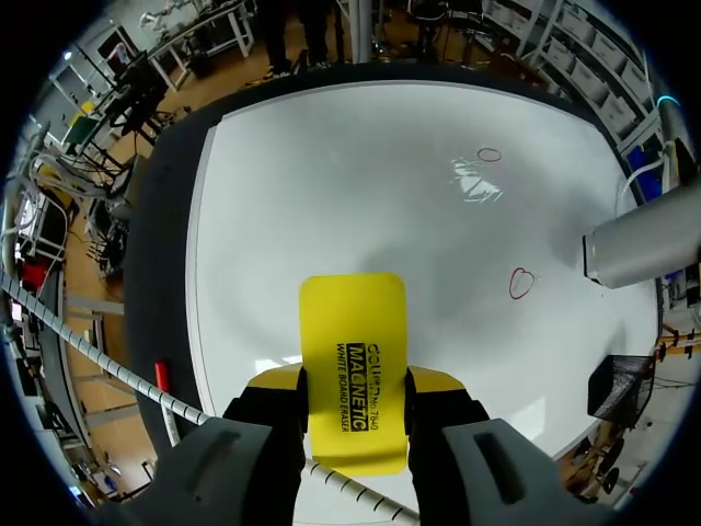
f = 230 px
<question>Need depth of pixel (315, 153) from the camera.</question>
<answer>It's about 23.0 cm away.</answer>
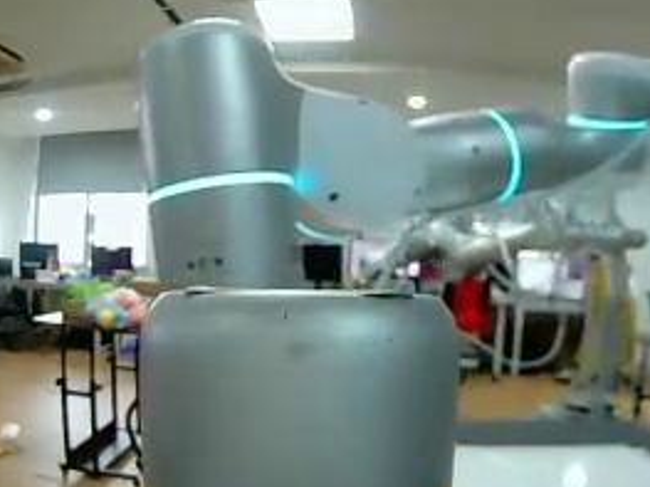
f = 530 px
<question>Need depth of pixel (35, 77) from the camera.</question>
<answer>It's about 401.4 cm away.</answer>
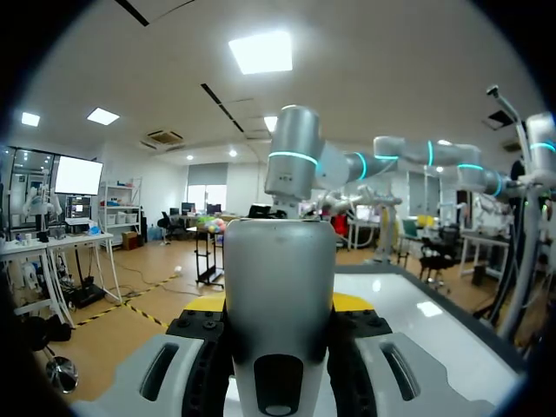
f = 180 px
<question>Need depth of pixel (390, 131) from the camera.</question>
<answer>It's about 293.5 cm away.</answer>
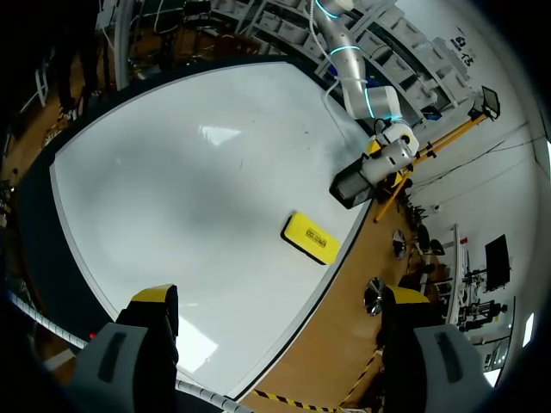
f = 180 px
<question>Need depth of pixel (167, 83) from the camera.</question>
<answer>It's about 30.4 cm away.</answer>
